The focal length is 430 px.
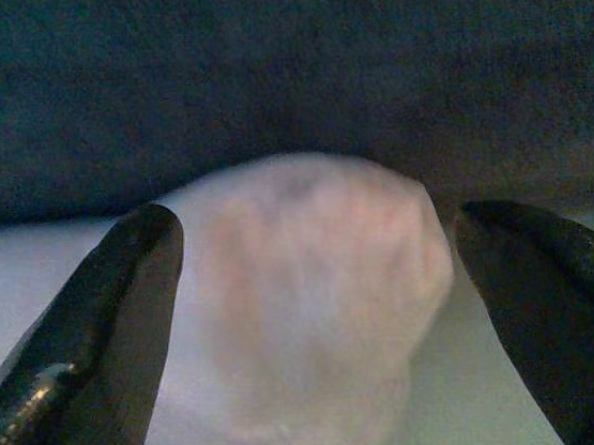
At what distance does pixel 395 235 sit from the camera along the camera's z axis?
132 mm

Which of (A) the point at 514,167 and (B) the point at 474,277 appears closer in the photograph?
(B) the point at 474,277

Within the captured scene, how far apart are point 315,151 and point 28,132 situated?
9.0 cm

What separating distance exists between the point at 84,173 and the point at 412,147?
11.3 cm

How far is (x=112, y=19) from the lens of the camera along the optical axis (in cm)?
9.9

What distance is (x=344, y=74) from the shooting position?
0.116 m

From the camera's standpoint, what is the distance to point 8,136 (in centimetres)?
12.8

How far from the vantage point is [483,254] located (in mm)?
96

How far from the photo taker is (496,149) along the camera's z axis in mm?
150

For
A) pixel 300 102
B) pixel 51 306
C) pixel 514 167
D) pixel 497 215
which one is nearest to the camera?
pixel 51 306

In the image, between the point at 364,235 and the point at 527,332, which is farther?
the point at 364,235

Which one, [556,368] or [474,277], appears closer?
[556,368]

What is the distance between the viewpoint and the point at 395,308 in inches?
5.48

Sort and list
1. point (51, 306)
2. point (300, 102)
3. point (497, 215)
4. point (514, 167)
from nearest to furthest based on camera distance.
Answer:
1. point (51, 306)
2. point (497, 215)
3. point (300, 102)
4. point (514, 167)

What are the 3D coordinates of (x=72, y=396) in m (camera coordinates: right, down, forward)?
(-0.028, 0.022, 0.054)

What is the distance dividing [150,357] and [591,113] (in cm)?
14.4

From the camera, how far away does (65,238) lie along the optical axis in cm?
15.5

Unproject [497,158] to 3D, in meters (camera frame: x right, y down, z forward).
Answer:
(0.071, -0.023, 0.156)

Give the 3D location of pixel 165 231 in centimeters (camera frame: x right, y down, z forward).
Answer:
(-2.6, 0.2, 8.5)

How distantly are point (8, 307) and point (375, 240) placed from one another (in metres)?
0.125

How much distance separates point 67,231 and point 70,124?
0.049 meters

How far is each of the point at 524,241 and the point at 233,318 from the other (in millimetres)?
82

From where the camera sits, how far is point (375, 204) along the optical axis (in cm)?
13.1
